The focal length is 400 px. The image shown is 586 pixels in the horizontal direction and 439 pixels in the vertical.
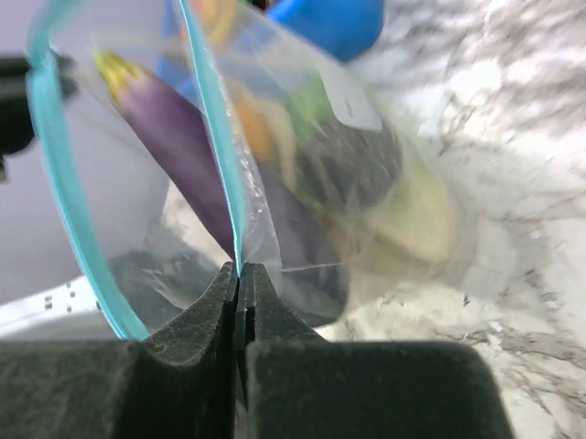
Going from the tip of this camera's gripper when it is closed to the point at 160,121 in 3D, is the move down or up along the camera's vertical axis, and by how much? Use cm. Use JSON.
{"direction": "up", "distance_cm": 6.7}

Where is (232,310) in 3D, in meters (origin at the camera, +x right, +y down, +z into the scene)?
(-0.015, 0.023, 0.099)

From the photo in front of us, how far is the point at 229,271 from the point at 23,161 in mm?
658

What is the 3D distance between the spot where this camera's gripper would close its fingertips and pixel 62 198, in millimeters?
100

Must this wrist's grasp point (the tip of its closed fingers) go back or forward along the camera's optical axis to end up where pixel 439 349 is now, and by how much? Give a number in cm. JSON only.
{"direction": "back", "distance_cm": 11.3}

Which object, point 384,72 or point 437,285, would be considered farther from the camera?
point 384,72

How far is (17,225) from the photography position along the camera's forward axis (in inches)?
25.01

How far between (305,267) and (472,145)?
0.693 feet

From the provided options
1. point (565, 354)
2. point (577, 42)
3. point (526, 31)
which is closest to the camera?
point (565, 354)

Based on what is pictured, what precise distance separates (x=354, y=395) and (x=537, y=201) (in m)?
0.291

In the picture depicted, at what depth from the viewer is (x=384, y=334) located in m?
0.346

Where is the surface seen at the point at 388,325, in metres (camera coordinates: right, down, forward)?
(0.081, 0.090, 0.344)

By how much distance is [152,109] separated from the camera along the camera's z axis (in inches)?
7.43

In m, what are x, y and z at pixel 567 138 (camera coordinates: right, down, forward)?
(0.177, -0.052, 0.269)

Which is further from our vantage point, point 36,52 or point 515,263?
point 515,263

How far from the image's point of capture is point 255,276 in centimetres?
12.5

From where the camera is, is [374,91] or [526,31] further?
[374,91]

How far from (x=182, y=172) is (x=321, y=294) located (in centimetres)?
8.4

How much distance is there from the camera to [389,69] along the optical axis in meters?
0.388

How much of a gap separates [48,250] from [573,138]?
746mm

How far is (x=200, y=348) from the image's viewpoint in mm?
70

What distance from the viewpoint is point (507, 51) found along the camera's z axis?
30.7cm

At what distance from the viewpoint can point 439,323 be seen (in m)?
0.312

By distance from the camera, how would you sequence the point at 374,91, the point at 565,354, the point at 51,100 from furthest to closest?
the point at 374,91 > the point at 565,354 > the point at 51,100

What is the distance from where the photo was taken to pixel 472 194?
1.012 feet

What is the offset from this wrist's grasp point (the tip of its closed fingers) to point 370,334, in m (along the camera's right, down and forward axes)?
(0.086, 0.082, 0.208)

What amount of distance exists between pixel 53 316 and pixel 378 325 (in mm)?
368
